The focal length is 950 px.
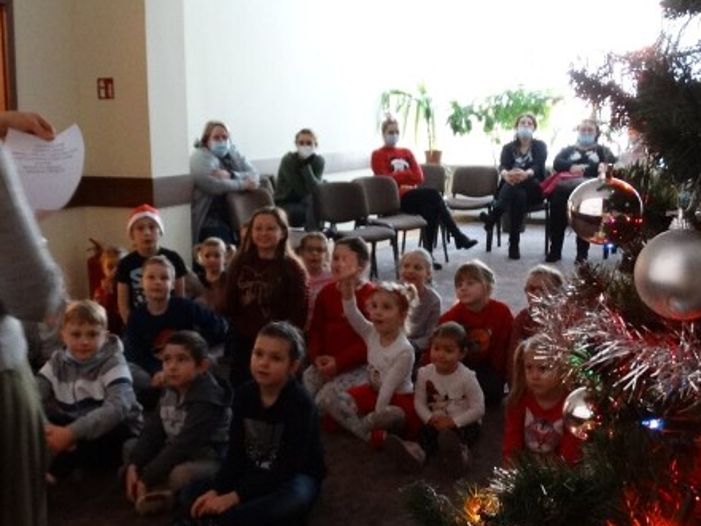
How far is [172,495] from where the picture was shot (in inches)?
119

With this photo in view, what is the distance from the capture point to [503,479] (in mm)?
1491

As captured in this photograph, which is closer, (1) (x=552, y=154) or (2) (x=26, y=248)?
(2) (x=26, y=248)

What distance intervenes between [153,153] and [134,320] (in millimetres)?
2077

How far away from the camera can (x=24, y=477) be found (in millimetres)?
1444

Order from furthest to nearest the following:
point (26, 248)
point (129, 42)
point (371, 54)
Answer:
point (371, 54), point (129, 42), point (26, 248)

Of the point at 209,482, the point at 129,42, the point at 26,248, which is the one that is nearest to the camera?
the point at 26,248

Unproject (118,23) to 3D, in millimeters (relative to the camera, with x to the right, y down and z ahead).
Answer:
(-1406, -1453, 5682)

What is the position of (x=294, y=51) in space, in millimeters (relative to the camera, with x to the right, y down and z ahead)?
(-482, -1824, 8135)

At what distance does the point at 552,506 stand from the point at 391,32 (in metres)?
8.99

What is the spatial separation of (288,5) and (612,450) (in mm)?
7135

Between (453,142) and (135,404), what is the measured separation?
7.50 metres

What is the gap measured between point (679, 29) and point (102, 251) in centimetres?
441

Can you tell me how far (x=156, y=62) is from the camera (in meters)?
5.72

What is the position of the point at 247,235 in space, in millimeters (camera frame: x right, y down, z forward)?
(-453, -118, 4126)

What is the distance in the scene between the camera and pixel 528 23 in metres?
9.86

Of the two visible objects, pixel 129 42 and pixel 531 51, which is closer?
pixel 129 42

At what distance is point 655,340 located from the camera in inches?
48.4

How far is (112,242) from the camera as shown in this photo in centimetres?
595

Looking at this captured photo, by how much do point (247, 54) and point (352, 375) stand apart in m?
4.21

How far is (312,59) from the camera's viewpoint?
8.42 metres

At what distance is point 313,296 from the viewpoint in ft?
14.0

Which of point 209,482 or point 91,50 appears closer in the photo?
point 209,482
